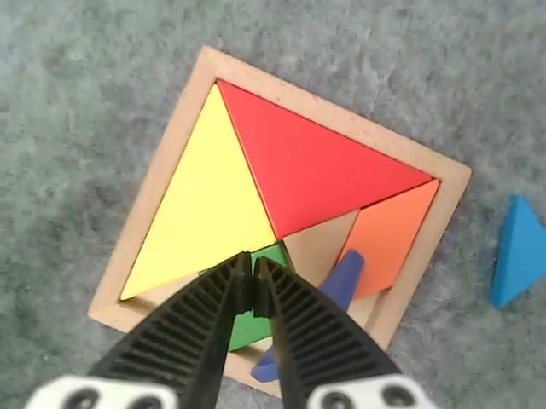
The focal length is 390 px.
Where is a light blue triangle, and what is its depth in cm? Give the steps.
Position in the image: (516, 251)
Endpoints: (515, 297), (529, 204)
Size in the image = √((529 - 515)² + (297 - 204)²) = 94 px
Physical size ≈ 4.0 cm
Distance from the camera = focal length · physical size / size in the image = 390 · 4.0 / 94 = 16.6 cm
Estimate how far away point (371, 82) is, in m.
0.168
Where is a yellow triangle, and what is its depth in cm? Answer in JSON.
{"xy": [205, 213], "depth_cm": 16.0}
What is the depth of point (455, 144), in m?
0.170
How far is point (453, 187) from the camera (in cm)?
16.1
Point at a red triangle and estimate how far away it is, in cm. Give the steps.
Position in the image: (316, 170)
Endpoints: (276, 235), (326, 128)
Size in the image = √((326 - 276)² + (235 - 128)²) = 118 px
Physical size ≈ 4.9 cm
Distance from the camera = focal length · physical size / size in the image = 390 · 4.9 / 118 = 16.2 cm
